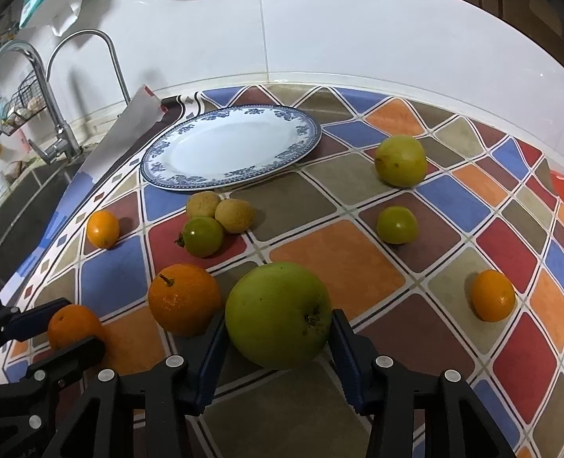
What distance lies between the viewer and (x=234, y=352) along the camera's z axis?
0.385 ft

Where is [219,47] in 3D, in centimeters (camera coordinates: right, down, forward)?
(-10.2, -30.5, 31.4)

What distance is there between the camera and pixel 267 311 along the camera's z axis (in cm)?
8.7

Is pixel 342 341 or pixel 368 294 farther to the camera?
pixel 368 294

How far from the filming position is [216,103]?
0.364 m

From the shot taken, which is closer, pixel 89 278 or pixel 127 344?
pixel 127 344

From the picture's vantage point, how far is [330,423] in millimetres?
88

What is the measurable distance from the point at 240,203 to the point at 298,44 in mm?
300

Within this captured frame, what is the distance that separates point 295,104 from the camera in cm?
33.7

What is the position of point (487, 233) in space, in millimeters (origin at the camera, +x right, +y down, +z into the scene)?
(188, -1, 164)

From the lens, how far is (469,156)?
0.260m

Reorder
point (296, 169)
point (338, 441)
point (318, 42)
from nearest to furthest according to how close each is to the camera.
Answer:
point (338, 441), point (296, 169), point (318, 42)

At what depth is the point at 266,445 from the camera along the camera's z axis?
3.22 inches

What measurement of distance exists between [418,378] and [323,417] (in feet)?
0.186

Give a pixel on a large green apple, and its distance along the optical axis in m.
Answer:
(278, 313), 0.087 m

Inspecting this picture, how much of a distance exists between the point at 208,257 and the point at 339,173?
0.141 m

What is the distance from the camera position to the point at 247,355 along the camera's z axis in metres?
0.092

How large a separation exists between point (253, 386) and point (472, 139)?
416 millimetres
